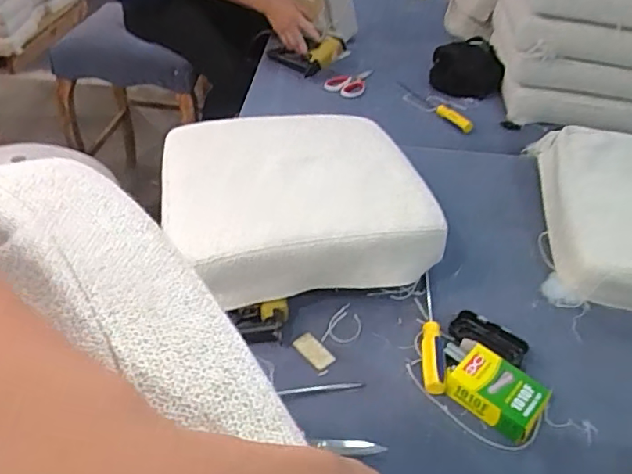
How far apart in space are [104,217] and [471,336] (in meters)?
0.62

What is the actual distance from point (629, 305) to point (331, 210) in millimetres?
499

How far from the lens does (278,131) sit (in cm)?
113.4

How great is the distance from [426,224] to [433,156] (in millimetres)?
438

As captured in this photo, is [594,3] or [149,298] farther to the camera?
[594,3]

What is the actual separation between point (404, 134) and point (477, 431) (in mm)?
781

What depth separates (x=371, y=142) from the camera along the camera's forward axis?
103.6 centimetres

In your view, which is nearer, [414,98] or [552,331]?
[552,331]

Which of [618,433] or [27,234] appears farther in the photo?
[618,433]

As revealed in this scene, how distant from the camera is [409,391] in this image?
0.76m

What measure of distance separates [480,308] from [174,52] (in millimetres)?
1377

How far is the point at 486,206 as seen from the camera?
3.568ft

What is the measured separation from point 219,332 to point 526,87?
1299 mm

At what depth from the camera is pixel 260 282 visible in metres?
0.79

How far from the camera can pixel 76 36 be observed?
1.92 metres

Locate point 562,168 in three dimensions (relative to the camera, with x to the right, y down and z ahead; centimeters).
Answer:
(48.0, -13.3, 107.4)

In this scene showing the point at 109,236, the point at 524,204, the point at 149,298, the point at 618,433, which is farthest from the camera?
the point at 524,204

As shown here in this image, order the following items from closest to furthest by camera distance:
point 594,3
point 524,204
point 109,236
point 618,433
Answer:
1. point 109,236
2. point 618,433
3. point 524,204
4. point 594,3

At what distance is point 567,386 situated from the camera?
2.535 ft

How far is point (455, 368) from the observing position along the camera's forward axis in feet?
2.47

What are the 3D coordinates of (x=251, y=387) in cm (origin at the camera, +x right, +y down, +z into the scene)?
(-2.9, 6.9, 25.2)

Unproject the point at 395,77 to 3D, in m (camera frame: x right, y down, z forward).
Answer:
(0.220, -0.444, 1.534)

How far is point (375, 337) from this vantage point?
82.6 cm
